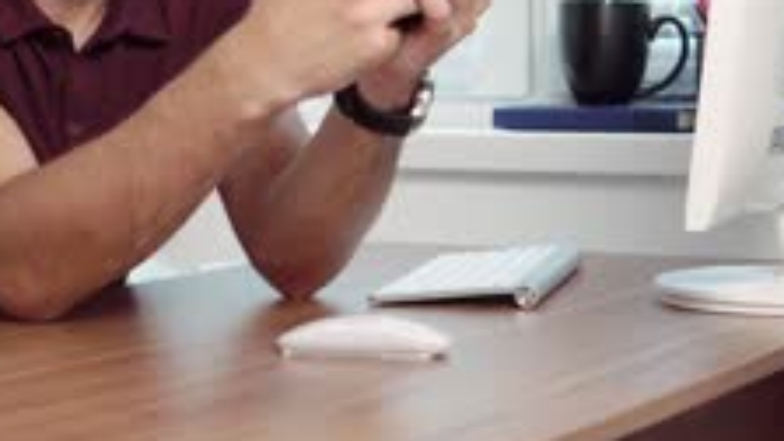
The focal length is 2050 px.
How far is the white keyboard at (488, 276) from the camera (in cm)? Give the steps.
Endpoints: (369, 300), (579, 255)
Real size ≈ 18.3 cm
Size in pixels = √((579 - 369)² + (300 - 255)²) = 215 px
Distance from the camera = focal length · real size / size in pixels = 2050 · 18.3 / 215 = 174.5 cm
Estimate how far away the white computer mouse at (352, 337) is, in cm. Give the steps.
Endpoints: (277, 338), (451, 342)
Real size ≈ 11.7 cm
Size in pixels = √((451 - 277)² + (342 - 338)²) = 174 px
Distance from the camera = focal length · real size / size in pixels = 2050 · 11.7 / 174 = 137.8 cm
